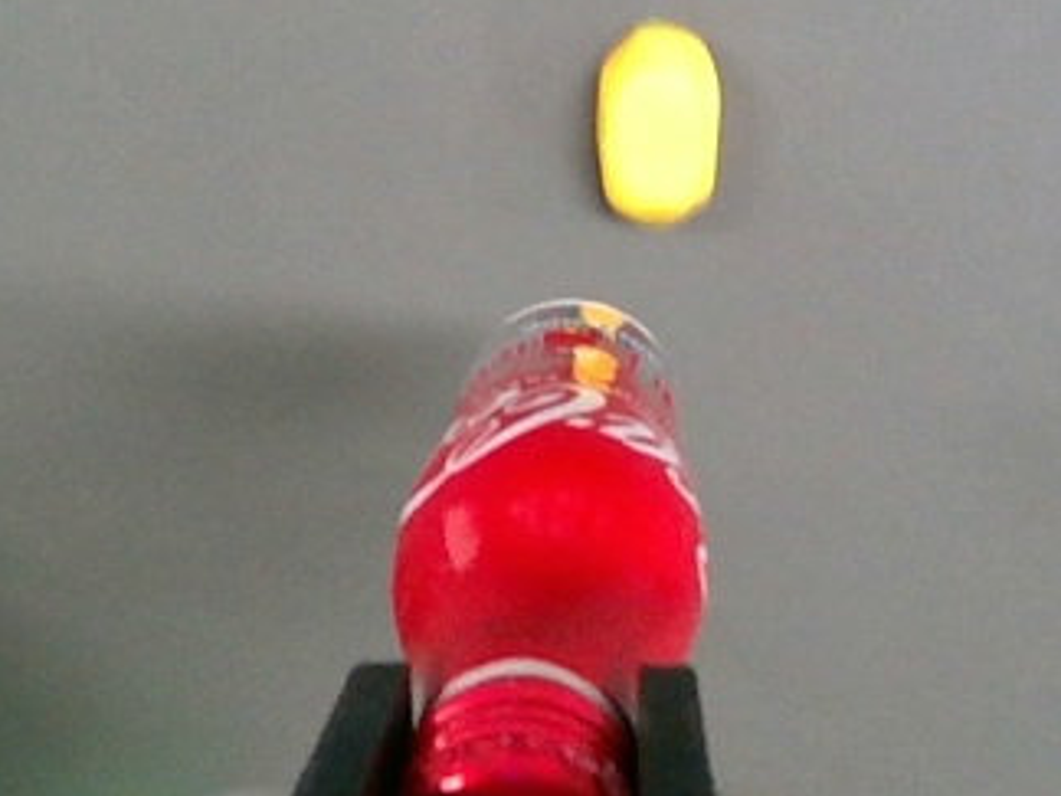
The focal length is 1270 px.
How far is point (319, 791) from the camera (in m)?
0.12
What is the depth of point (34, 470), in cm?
58.6
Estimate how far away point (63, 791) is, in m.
0.63
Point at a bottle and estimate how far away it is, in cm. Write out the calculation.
Location: (551, 561)
Edges: (400, 637), (691, 640)
Size in pixels = √((691 - 400)² + (640 - 637)²) = 291 px
Real size ≈ 4.0 cm
Distance from the camera = focal length · real size / size in pixels = 1270 · 4.0 / 291 = 17.5 cm
